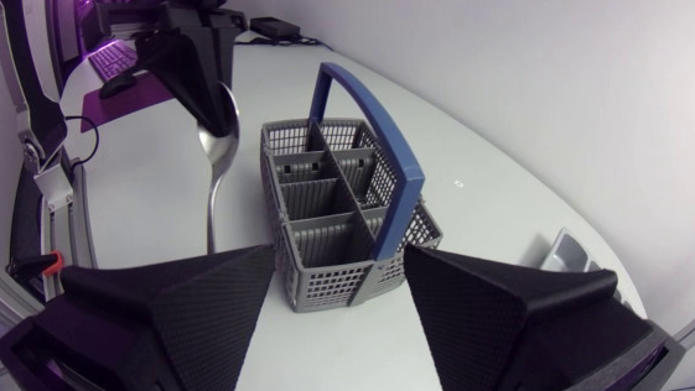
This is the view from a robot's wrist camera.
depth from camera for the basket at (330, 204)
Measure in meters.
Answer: 0.344 m
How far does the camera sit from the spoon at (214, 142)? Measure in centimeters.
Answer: 18.8 cm
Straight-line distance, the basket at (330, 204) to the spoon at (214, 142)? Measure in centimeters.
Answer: 18.0 cm
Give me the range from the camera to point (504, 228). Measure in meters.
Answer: 0.475 m
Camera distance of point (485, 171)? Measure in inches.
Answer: 23.4 in
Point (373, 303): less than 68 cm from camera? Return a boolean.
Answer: true
